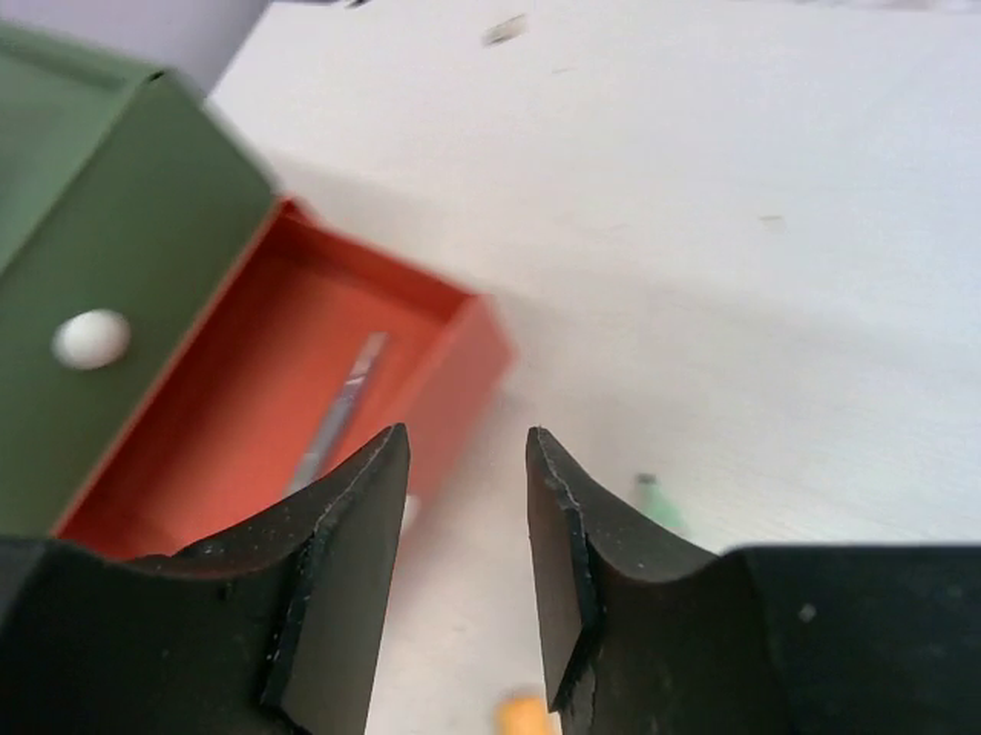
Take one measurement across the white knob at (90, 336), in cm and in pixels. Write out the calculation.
Actual size: about 1.9 cm
Opposite edges: (83, 314), (100, 367)
Size in the image = sqrt((100 - 83)^2 + (367 - 314)^2) = 56 px
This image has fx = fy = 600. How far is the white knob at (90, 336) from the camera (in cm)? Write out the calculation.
Depth = focal length * actual size / size in the image = 600 * 1.9 / 56 = 20.4 cm
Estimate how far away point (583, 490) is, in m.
0.101
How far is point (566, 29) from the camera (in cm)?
45.1
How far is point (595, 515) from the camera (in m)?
0.090
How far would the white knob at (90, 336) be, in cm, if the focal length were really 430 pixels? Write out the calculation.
Depth = focal length * actual size / size in the image = 430 * 1.9 / 56 = 14.6 cm
